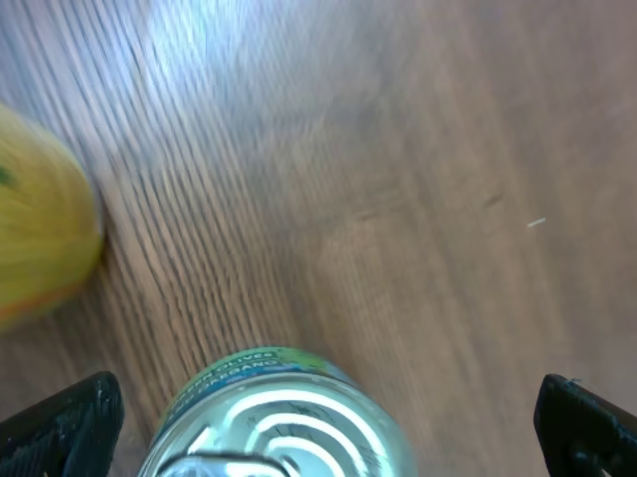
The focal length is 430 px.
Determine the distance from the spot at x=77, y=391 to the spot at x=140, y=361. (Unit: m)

About 0.051m.

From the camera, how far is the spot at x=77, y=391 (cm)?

About 8.3cm.

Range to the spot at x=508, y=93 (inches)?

About 6.4in.

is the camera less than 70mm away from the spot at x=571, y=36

No.

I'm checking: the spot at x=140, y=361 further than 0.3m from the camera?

No.

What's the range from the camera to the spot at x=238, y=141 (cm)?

About 13.9cm.

